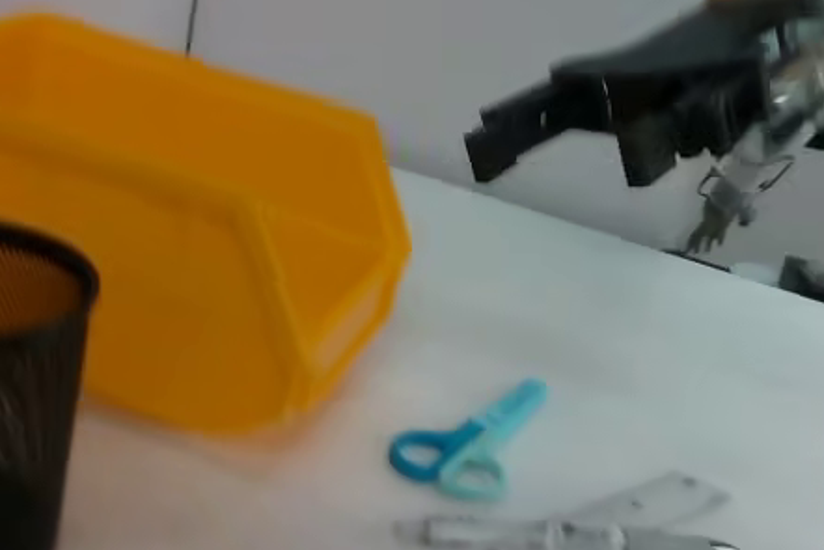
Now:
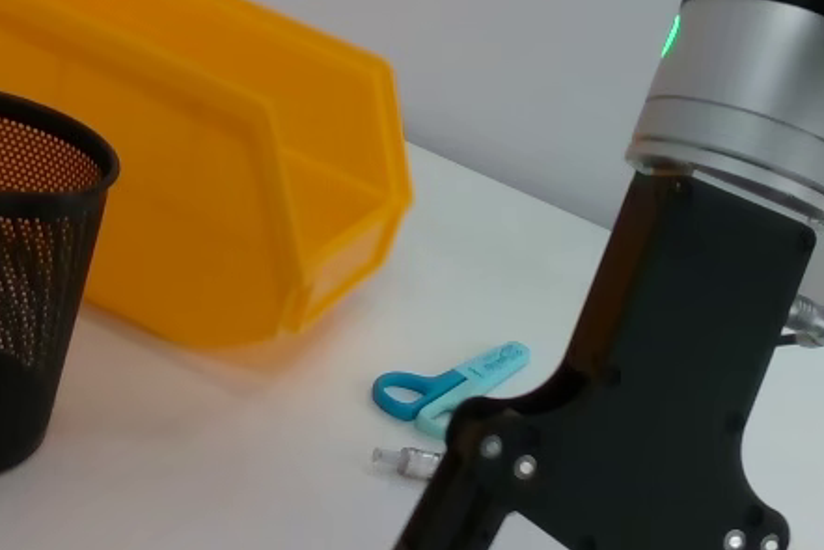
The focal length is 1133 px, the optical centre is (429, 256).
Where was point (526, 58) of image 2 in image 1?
[514, 74]
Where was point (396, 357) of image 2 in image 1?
[410, 410]
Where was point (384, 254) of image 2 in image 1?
[387, 308]
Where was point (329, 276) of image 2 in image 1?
[330, 347]
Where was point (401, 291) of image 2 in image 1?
[410, 338]
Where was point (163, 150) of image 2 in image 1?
[147, 244]
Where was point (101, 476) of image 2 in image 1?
out of view
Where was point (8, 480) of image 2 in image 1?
out of view
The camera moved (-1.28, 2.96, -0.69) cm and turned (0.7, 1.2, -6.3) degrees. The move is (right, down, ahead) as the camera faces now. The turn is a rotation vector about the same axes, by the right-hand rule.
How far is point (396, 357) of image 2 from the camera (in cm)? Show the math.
Same point in image 1: (410, 410)
Lens distortion: small
Without the rotation = (410, 410) rotated by (-0.7, -1.2, 6.3) degrees = (369, 420)
Parallax in y = 420 - 357 = 63 px
Pixels from centre = 420 - 256 = 164 px
Depth = (focal length · move down - pixels from centre · move ahead) / parallax = (1133 · 2.96 - 164 · (-0.69)) / 63 = (3353.68 - (-113.16)) / 63 = 3466.84 / 63 = 55.0 cm
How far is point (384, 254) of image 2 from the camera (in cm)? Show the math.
Same point in image 1: (387, 308)
Lens distortion: small
Without the rotation = (387, 308) rotated by (-0.7, -1.2, 6.3) degrees = (357, 316)
Parallax in y = 316 - 254 = 62 px
Pixels from centre = 316 - 256 = 60 px
Depth = (focal length · move down - pixels from centre · move ahead) / parallax = (1133 · 2.96 - 60 · (-0.69)) / 62 = (3353.68 - (-41.4)) / 62 = 3395.08 / 62 = 54.8 cm
